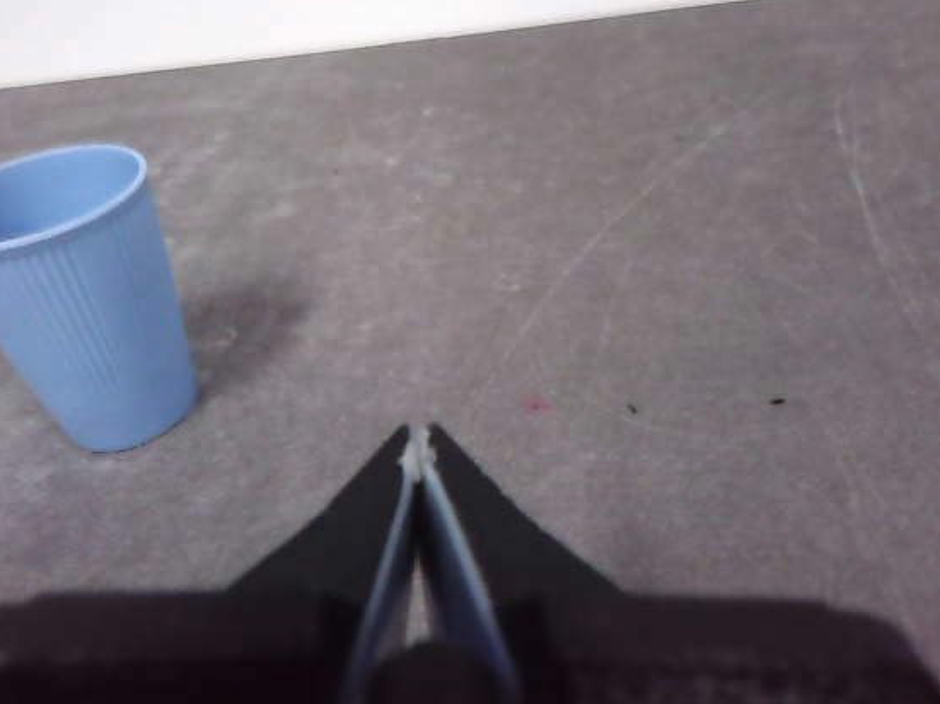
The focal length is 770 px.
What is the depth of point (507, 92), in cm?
59.1
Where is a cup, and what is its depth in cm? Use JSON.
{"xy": [48, 239], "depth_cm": 24.1}
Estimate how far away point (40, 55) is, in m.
0.77
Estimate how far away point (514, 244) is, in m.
0.41
